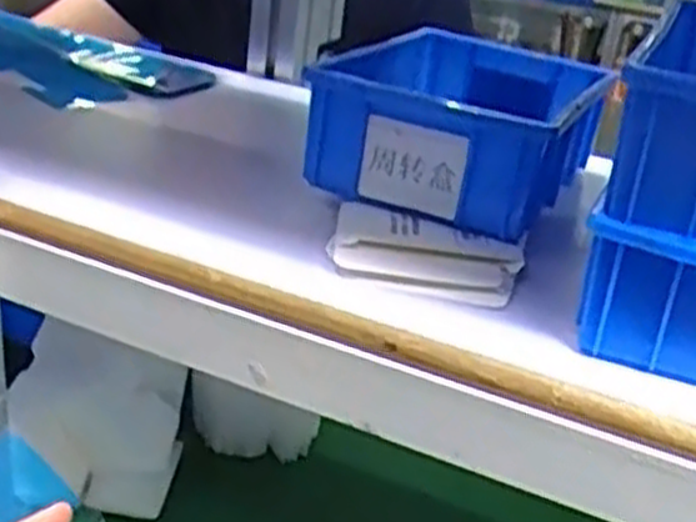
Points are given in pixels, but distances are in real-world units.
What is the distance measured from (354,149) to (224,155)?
26.3cm

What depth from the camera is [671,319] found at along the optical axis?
0.378 m

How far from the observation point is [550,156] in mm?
452

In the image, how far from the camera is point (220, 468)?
68.1 centimetres

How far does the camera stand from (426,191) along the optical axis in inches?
18.62

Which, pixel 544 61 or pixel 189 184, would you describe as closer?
pixel 544 61

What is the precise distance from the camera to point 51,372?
0.623 metres

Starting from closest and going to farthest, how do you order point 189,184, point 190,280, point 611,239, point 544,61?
point 611,239 < point 190,280 < point 544,61 < point 189,184

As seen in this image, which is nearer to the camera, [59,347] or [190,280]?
[190,280]

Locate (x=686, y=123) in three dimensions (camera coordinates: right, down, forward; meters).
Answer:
(0.119, -0.048, 0.338)

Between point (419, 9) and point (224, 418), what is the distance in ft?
1.630

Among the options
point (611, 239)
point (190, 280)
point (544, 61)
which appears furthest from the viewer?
point (544, 61)

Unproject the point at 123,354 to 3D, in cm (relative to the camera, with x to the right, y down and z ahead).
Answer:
(-13.8, 5.7, 59.5)

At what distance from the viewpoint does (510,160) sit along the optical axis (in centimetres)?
45.2

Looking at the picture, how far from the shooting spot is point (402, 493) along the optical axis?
646 mm

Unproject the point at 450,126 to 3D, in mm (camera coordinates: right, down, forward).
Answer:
(48, -63, 456)

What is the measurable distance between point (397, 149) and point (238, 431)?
0.904 ft

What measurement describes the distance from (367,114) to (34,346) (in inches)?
11.21

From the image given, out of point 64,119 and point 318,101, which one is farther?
point 64,119

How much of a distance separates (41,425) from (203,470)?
114 millimetres

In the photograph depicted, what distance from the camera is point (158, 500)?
24.85 inches

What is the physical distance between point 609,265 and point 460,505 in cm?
31.1

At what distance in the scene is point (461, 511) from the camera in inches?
25.32
